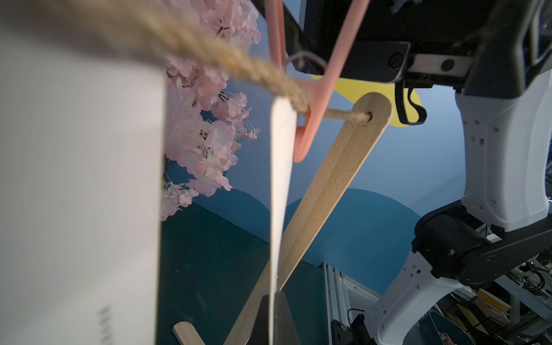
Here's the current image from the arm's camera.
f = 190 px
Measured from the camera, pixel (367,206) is 63.7 cm away.
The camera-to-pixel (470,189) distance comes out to 26.3 cm.
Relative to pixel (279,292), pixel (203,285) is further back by 36.3 cm.
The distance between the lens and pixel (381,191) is 61.5 cm.
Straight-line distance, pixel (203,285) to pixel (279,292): 43.5 cm.
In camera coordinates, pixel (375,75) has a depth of 12.0 cm.
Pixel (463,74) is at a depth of 10.5 cm.
